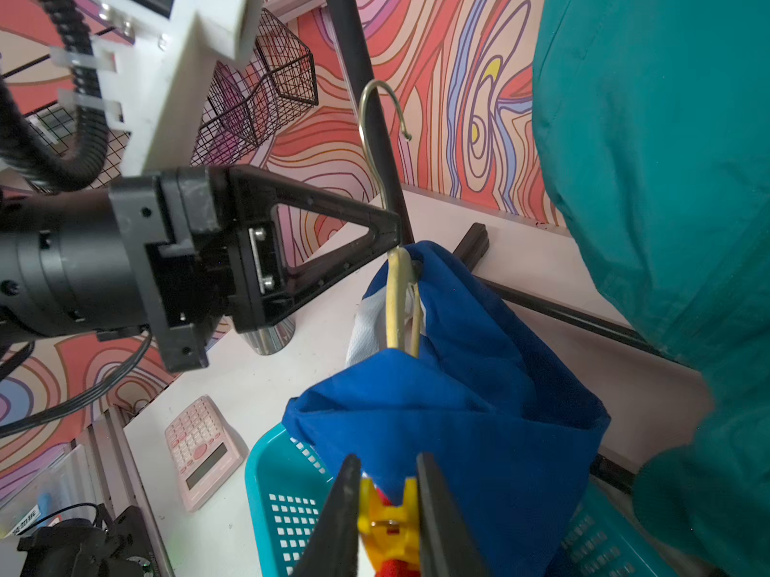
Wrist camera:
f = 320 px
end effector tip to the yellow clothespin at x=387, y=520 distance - 14 millimetres
